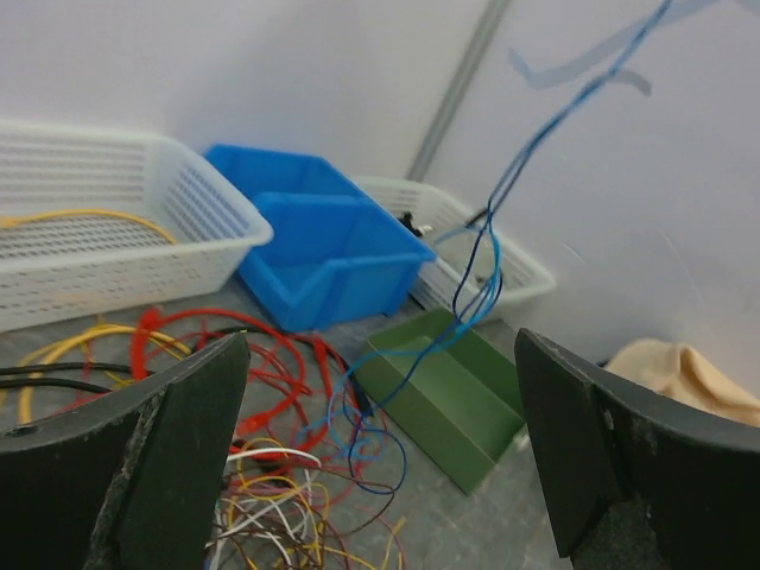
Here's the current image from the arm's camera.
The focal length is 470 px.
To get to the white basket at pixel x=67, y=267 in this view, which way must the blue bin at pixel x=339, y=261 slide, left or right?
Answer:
left
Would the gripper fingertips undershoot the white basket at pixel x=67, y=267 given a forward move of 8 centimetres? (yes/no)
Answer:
yes
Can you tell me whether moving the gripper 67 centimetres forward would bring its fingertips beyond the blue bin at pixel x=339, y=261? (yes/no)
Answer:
yes
